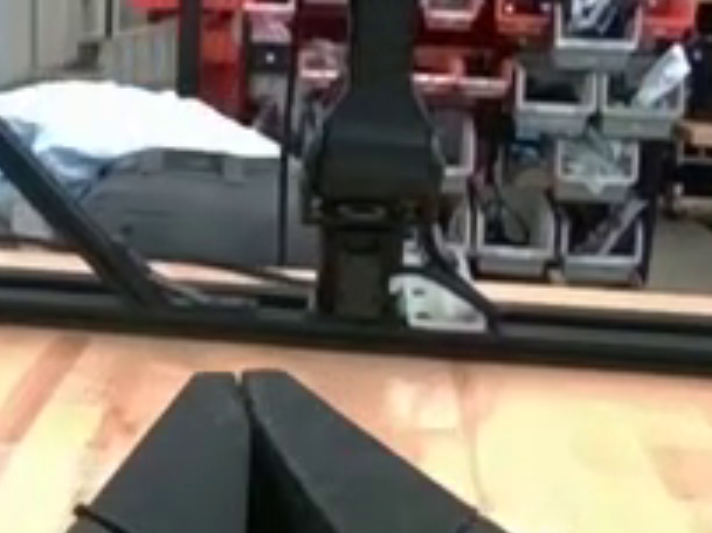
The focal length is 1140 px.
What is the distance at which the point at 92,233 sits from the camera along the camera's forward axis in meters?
0.76

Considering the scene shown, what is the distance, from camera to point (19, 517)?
512 mm

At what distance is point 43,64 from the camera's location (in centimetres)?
489.2

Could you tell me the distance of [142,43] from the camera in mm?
3007

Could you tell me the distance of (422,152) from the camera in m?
0.73

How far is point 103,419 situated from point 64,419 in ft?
0.07

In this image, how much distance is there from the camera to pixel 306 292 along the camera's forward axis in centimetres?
81.8

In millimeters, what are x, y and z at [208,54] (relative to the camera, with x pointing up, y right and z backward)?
(533, -375, -2831)

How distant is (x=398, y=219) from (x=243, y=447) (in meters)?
0.68

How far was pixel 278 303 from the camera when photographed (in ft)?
2.65

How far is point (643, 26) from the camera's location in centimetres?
240.0

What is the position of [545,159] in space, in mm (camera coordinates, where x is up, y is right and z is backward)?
(220, 367, -2428)

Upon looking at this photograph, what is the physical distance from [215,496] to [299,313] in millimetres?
699

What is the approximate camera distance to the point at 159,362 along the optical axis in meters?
0.72

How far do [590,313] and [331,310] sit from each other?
18.7 cm

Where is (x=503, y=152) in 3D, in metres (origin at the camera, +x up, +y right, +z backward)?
(0.237, 0.287, -2.444)
